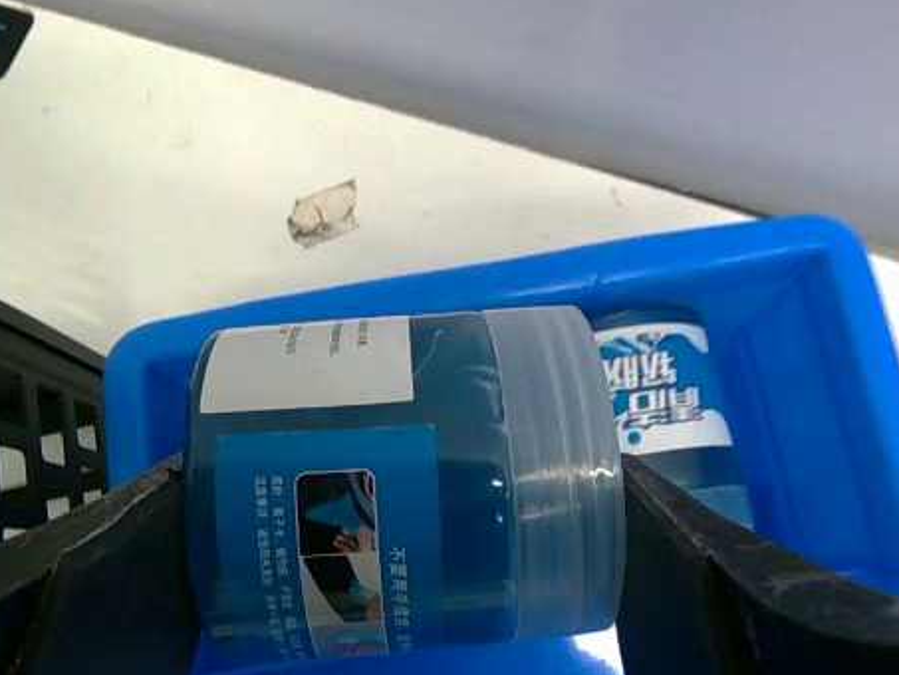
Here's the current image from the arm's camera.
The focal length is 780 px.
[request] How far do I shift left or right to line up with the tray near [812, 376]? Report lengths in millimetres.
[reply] right 104mm
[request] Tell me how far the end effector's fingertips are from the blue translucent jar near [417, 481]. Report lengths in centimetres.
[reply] ~4.4cm
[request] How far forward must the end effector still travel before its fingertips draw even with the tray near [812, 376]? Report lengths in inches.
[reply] ~2.0in
